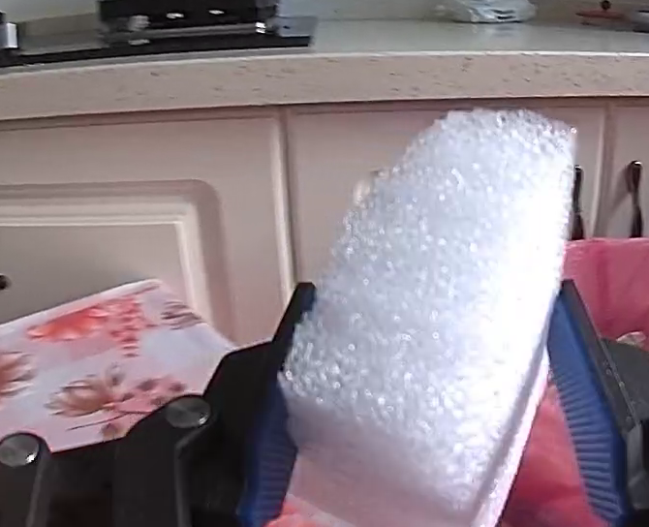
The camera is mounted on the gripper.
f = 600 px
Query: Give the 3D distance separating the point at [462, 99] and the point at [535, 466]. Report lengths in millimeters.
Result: 315 mm
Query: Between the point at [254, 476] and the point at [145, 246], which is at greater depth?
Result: the point at [145, 246]
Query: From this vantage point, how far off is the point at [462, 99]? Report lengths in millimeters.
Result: 473 mm
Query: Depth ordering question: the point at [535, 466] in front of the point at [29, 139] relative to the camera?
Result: yep
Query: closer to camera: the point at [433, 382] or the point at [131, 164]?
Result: the point at [433, 382]
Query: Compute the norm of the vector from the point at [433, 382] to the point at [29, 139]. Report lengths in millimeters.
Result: 512 mm
